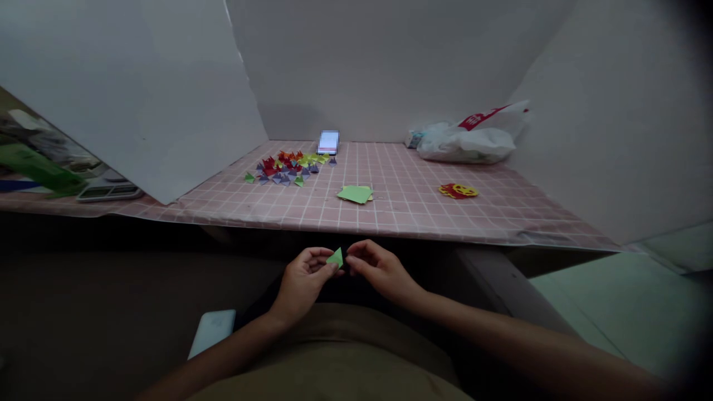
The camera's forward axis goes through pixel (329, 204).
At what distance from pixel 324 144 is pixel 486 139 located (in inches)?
20.12

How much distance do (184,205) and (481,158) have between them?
90.7 centimetres

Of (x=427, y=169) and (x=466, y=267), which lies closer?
(x=466, y=267)

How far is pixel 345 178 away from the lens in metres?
0.517

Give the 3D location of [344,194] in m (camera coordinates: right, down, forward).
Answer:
(0.039, -0.033, 0.438)

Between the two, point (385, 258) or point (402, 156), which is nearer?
point (385, 258)

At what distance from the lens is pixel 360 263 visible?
0.265 m

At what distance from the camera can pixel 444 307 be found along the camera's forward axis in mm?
218

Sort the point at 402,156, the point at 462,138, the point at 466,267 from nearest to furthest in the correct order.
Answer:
1. the point at 466,267
2. the point at 462,138
3. the point at 402,156

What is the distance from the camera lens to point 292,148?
71.6 centimetres

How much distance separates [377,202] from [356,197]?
0.176ft

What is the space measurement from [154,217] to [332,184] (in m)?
0.440

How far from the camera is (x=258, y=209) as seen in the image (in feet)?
1.320

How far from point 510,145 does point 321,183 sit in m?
0.560

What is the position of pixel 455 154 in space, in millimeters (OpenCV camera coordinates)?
(408, -211, 562)

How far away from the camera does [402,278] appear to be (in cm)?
24.2

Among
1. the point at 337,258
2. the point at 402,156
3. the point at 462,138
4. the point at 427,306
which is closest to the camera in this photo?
the point at 427,306

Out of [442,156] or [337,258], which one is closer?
[337,258]

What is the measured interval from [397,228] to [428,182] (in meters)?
0.260

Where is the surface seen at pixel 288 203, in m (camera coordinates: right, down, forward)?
(-0.100, 0.000, 0.419)

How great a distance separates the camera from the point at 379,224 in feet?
1.189

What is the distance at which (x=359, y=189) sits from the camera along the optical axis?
1.518ft

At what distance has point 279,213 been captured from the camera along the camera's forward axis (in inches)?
15.32
